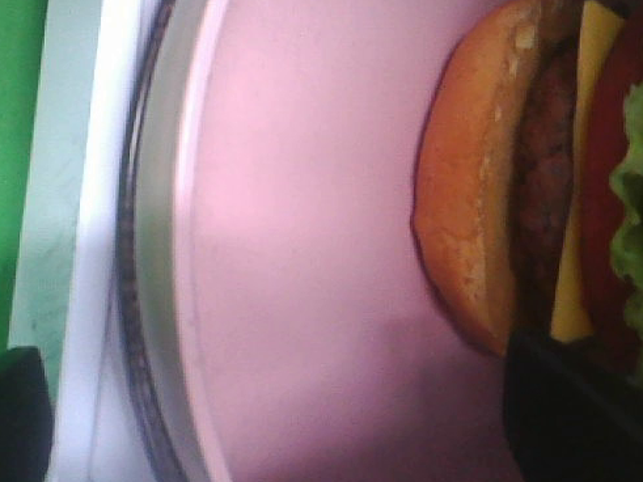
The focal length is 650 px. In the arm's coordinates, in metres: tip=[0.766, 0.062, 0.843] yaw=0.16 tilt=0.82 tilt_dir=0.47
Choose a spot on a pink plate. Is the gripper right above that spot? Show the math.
Pink plate: pixel (308, 250)
Going straight down, the gripper lands at: (176, 348)
Offset right in the picture ≈ 0.039 m
Offset up in the picture ≈ 0.016 m
Picture right, in the arm's axes = (cos(yaw), sin(yaw)) = (cos(0.16), sin(0.16)) = (0.987, 0.159)
Picture up, in the arm's axes = (-sin(yaw), cos(yaw)) = (-0.159, 0.987)
Move = offset right · picture right + offset up · picture up = 0.039 · (0.987, 0.159) + 0.016 · (-0.159, 0.987) = (0.036, 0.022) m
New position = tip + move = (0.766, 0.062) + (0.036, 0.022) = (0.802, 0.084) m
Distance to move = √(0.036² + 0.022²) = 0.042 m
Lined up (within 0.02 m)? 0.042 ≥ 0.02, so no
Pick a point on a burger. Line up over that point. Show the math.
Burger: pixel (544, 185)
Going straight down, the gripper lands at: (176, 348)
Offset right in the picture ≈ 0.079 m
Offset up in the picture ≈ 0.033 m
Picture right, in the arm's axes = (cos(yaw), sin(yaw)) = (cos(0.16), sin(0.16)) = (0.987, 0.159)
Picture up, in the arm's axes = (-sin(yaw), cos(yaw)) = (-0.159, 0.987)
Move = offset right · picture right + offset up · picture up = 0.079 · (0.987, 0.159) + 0.033 · (-0.159, 0.987) = (0.073, 0.045) m
New position = tip + move = (0.766, 0.062) + (0.073, 0.045) = (0.839, 0.107) m
Distance to move = √(0.073² + 0.045²) = 0.086 m
Lined up before moving (within 0.02 m)? 0.086 ≥ 0.02, so no
